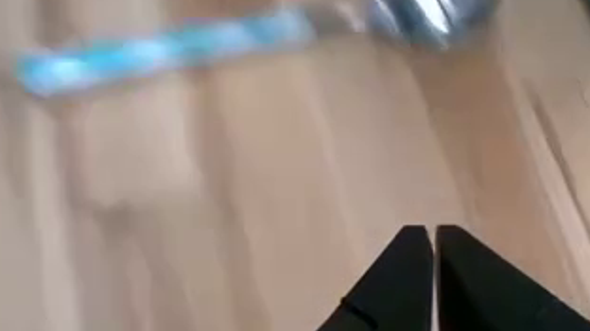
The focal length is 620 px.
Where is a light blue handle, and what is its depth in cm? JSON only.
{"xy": [55, 72], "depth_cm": 20.7}
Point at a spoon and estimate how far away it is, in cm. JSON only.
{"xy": [422, 10], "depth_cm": 23.9}
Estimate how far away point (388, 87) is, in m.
0.238
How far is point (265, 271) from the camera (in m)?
0.203
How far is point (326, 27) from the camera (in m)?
0.243
